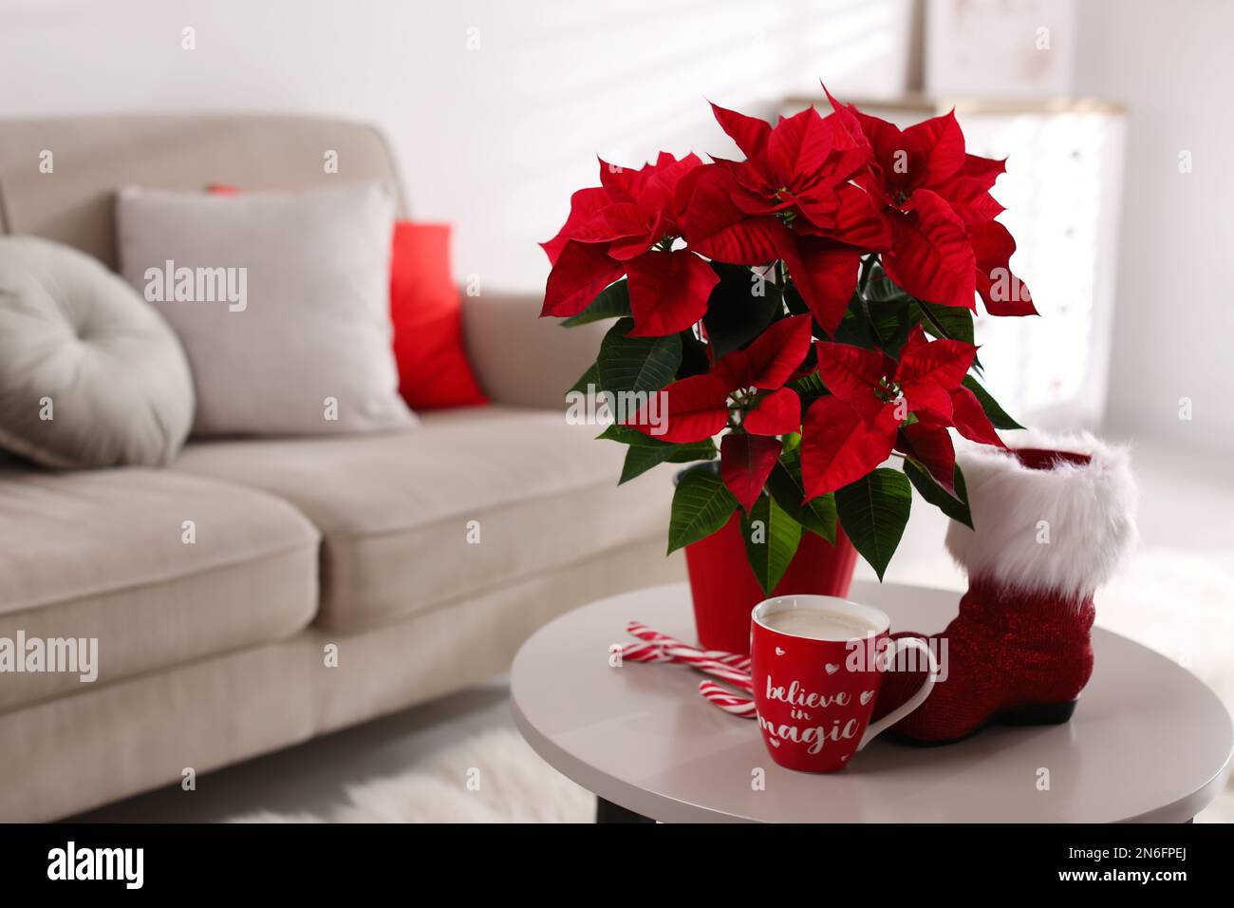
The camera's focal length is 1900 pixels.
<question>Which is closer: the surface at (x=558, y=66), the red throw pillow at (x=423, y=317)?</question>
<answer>It looks like the red throw pillow at (x=423, y=317) is nearer.</answer>
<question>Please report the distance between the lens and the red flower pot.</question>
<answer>Around 5.0 ft.</answer>
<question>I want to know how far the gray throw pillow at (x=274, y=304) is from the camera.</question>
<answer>That's 7.5 ft.</answer>
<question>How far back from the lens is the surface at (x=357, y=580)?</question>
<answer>The camera is 6.5 ft from the surface at (x=357, y=580).</answer>
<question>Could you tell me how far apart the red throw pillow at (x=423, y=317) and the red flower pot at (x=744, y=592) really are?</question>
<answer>~3.6 ft</answer>
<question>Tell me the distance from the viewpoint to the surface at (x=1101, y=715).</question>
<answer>The surface at (x=1101, y=715) sits about 4.8 ft away.</answer>
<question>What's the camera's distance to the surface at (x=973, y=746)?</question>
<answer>Its depth is about 4.7 ft.</answer>
